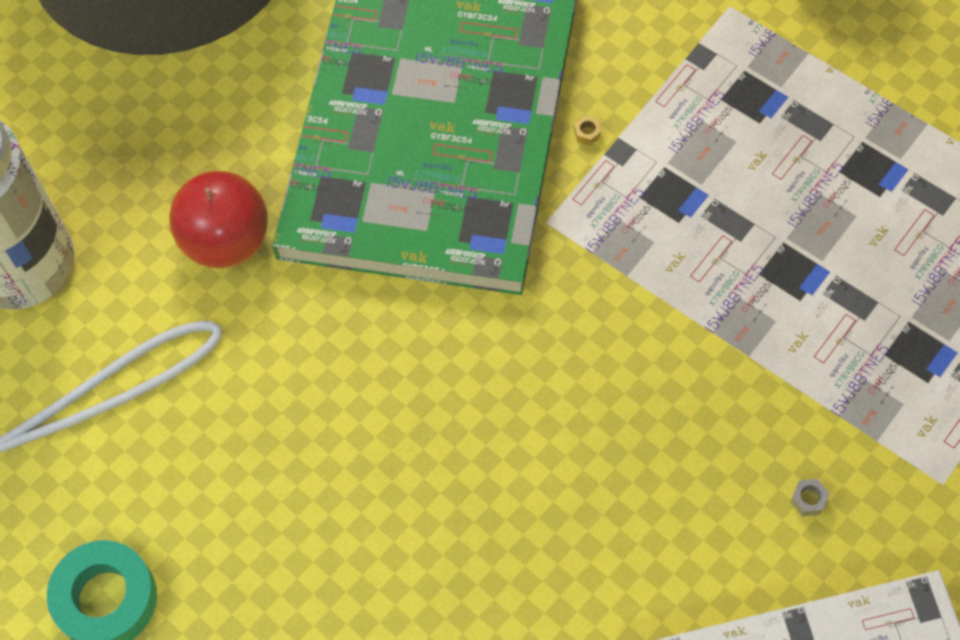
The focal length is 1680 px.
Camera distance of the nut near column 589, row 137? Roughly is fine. 44 in
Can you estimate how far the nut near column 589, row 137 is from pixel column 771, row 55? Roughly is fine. 6 in
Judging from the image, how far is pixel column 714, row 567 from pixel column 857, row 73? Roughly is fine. 14 in
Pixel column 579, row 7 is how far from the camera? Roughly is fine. 46 in
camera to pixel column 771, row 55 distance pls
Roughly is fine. 45 in
